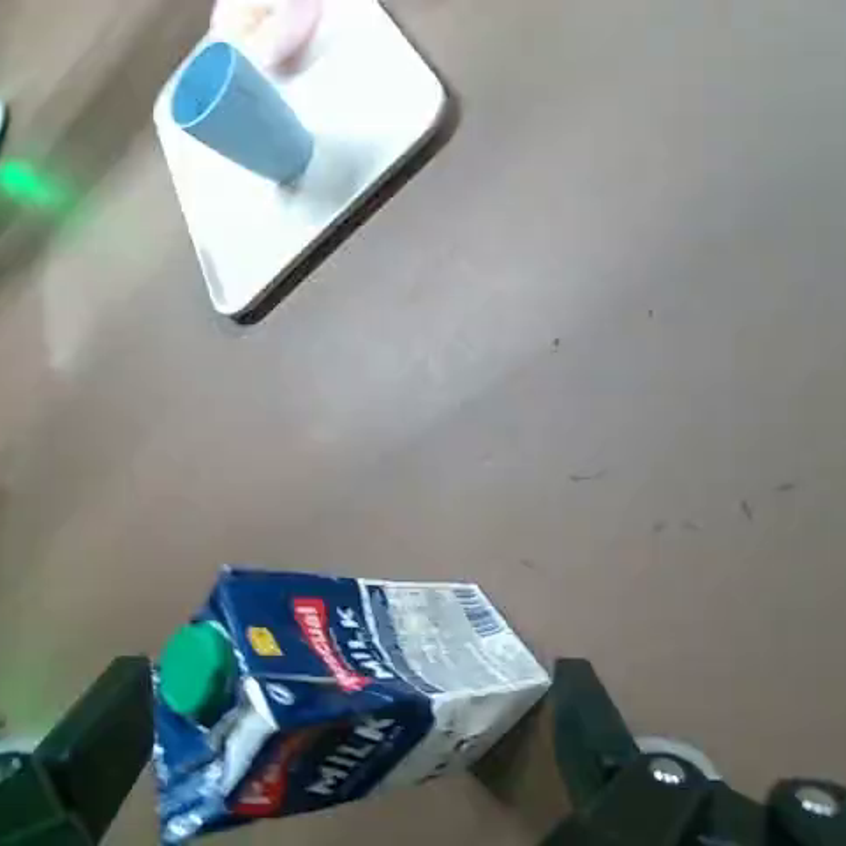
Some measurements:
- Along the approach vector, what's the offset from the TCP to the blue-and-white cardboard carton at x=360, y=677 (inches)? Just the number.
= 3.8
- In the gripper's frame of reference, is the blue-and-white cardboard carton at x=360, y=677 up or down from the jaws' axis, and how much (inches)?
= down 2.1
